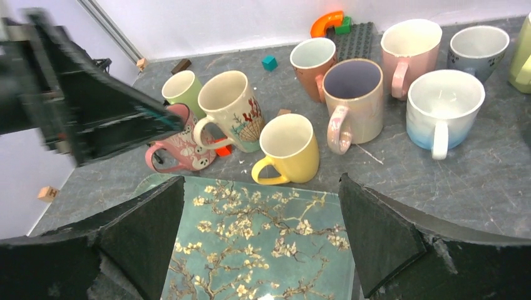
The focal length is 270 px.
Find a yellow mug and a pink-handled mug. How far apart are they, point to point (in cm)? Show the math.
Yellow mug: at (288, 142), depth ≈ 43.5 cm
Pink-handled mug: at (410, 43), depth ≈ 43.9 cm
Gap across the image ≈ 25.8 cm
Depth gap = 43.9 − 43.5 = 0.4 cm
Straight-line distance = √(gap across the image² + depth gap²) = √(25.8² + 0.4²) = 25.8 cm
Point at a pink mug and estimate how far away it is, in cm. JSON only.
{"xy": [194, 157], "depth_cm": 51.9}
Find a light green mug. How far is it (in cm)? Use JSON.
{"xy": [183, 85], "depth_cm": 59.3}
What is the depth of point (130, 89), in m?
0.203
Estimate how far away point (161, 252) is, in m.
0.115
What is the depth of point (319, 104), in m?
0.547
